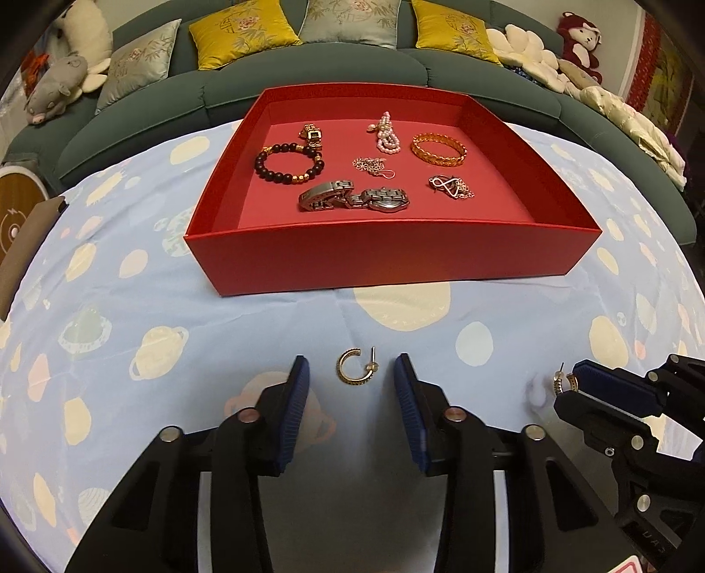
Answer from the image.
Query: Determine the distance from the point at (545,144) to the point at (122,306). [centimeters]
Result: I'd say 55.1 cm.
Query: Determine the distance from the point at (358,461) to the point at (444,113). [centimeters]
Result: I'd say 35.1 cm.
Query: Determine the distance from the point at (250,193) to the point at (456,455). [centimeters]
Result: I'd say 20.7 cm.
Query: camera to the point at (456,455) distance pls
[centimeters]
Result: Close to 6.2 cm.
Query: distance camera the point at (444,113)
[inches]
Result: Roughly 10.4 in.
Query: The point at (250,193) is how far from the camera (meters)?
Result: 0.189 m from the camera.
